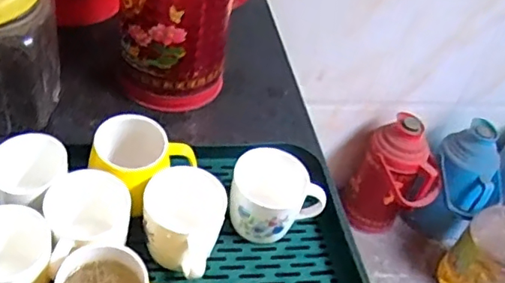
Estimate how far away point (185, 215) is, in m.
0.531
